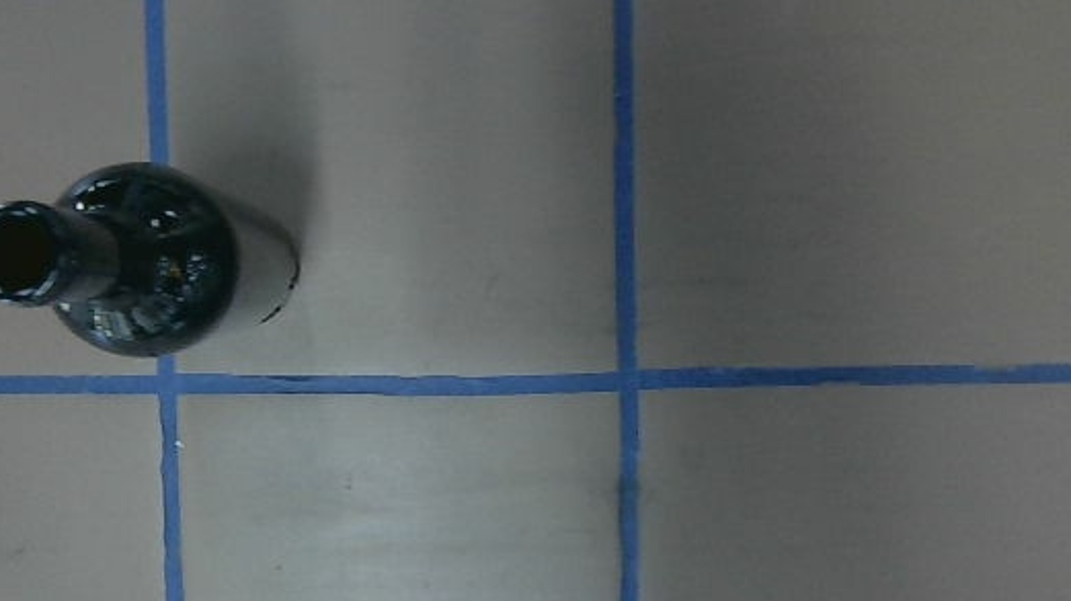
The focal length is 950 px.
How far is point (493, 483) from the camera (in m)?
0.499
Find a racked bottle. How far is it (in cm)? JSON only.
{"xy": [144, 259], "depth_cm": 30.9}
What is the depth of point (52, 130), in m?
0.497
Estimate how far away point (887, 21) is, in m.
0.476
